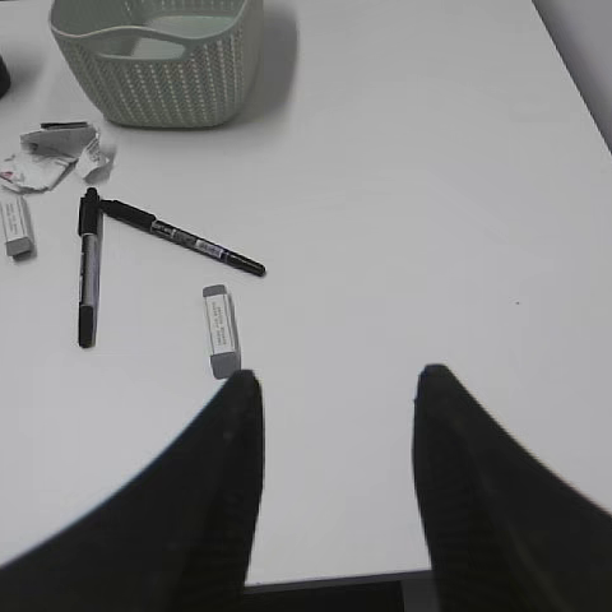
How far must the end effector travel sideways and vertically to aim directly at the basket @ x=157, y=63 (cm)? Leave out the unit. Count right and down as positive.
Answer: (-12.8, -2.9)
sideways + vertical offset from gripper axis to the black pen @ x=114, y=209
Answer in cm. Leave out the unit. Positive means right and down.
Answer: (-16.2, 7.0)
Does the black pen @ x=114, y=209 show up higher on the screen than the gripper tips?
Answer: yes
